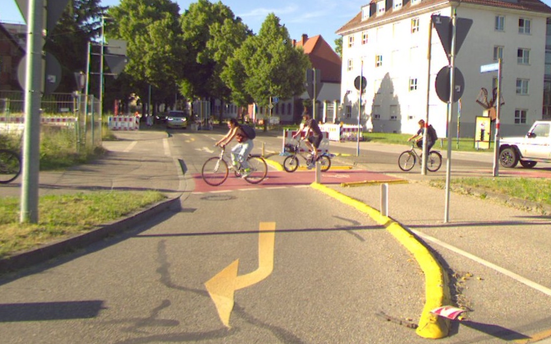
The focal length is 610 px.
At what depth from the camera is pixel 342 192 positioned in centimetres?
1274

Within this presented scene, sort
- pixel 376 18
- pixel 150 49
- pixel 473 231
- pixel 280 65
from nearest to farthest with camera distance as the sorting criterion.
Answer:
pixel 473 231 < pixel 280 65 < pixel 376 18 < pixel 150 49

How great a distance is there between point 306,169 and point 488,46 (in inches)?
1547

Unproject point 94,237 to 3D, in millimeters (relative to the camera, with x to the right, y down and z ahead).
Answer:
(-2275, 794, 8132)

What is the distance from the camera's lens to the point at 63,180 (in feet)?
47.9

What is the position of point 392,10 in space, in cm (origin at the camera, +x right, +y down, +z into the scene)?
(1195, -1579, 6084)

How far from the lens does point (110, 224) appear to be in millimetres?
8665

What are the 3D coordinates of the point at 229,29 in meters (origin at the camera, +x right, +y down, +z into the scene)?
(-5.66, -17.30, 77.04)

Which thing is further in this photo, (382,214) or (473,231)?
(382,214)

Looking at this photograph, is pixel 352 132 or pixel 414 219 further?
pixel 352 132

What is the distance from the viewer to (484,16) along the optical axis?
171 ft

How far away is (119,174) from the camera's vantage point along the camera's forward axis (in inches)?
640

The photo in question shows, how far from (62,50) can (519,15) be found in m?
43.9

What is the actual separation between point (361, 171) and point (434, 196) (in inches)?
229

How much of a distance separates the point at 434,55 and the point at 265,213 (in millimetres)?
47221

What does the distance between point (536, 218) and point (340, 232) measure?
3.61 metres

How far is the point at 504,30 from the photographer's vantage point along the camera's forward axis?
5270cm

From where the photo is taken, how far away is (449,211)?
34.5 ft

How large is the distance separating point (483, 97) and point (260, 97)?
21101mm

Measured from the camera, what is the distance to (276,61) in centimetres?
5743

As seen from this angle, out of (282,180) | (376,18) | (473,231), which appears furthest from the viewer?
(376,18)

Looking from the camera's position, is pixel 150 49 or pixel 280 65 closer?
pixel 280 65

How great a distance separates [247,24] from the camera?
256 ft
